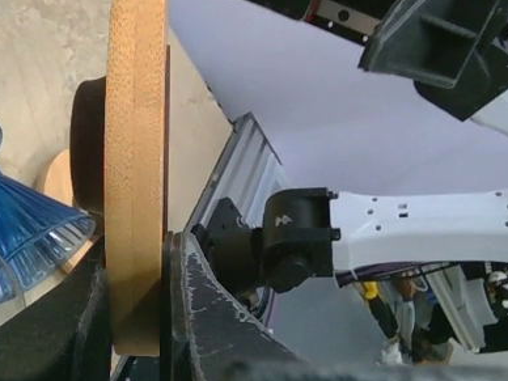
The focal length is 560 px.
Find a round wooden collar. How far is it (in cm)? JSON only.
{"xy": [136, 114], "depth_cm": 11.3}
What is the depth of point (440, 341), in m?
1.543
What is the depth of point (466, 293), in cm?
139.3
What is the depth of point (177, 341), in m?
0.080
